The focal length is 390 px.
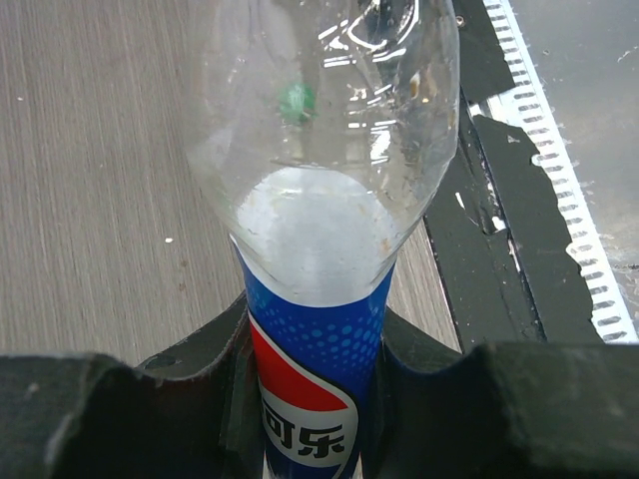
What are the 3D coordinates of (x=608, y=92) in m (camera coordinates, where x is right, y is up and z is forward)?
(0.240, 0.124, 0.322)

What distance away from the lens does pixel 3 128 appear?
306 millimetres

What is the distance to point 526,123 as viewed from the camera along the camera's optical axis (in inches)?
12.41

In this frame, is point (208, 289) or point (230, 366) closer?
point (230, 366)

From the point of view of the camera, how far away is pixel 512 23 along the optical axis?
1.098 feet

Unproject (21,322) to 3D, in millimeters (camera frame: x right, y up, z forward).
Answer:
(-213, -58, 275)

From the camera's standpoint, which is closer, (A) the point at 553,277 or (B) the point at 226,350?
(B) the point at 226,350

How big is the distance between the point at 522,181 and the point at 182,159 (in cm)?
26.5

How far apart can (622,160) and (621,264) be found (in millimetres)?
86

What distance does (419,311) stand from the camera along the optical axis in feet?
0.930

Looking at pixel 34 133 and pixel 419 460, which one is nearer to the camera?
pixel 419 460

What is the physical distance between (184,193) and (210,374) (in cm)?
25.6

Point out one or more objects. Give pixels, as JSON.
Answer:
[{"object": "labelled bottle", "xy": [319, 200]}]

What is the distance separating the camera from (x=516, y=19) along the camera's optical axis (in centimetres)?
33.6

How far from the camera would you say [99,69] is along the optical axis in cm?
31.9

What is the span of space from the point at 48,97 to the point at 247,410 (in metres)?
0.338

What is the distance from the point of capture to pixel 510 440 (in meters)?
0.036

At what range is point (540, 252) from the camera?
29.1 centimetres
